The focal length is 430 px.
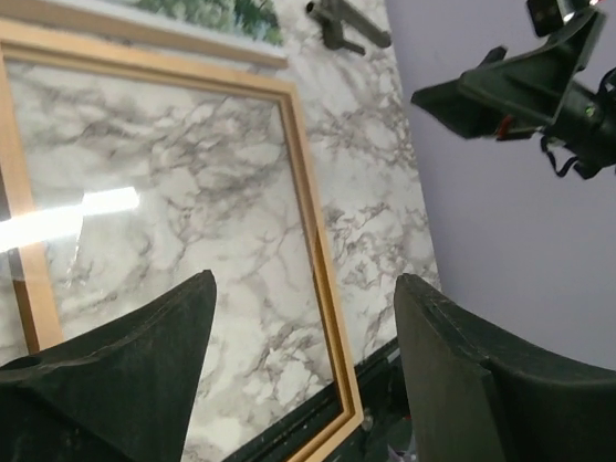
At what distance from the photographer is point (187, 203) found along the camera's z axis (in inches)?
16.32

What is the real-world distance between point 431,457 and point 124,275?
12.43 inches

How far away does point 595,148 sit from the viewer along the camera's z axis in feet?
1.301

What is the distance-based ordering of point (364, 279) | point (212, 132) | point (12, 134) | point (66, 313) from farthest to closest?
point (364, 279), point (212, 132), point (66, 313), point (12, 134)

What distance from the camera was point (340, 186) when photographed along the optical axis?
0.624m

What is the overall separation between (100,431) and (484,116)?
0.445m

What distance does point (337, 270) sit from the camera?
23.23 inches

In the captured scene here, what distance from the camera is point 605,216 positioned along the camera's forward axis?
697 mm

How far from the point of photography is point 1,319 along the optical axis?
11.31 inches

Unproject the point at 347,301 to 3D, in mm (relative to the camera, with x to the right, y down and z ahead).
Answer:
(55, 96, 596)

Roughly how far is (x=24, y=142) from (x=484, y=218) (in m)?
0.738

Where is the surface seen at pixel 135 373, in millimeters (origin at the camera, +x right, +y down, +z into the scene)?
(-32, 26, 82)

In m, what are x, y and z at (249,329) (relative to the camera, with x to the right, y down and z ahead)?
(-0.060, 0.102, 0.451)

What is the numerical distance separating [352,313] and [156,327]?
0.523 metres

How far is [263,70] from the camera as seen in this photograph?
1.736ft

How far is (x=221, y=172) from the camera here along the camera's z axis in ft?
1.490

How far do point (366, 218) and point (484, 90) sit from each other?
349 millimetres

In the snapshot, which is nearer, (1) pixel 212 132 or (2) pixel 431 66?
(1) pixel 212 132

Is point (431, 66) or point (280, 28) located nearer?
point (280, 28)

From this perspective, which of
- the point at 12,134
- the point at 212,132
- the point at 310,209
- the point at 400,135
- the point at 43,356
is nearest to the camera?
the point at 43,356

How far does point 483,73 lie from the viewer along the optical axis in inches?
13.26

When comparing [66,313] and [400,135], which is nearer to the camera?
[66,313]
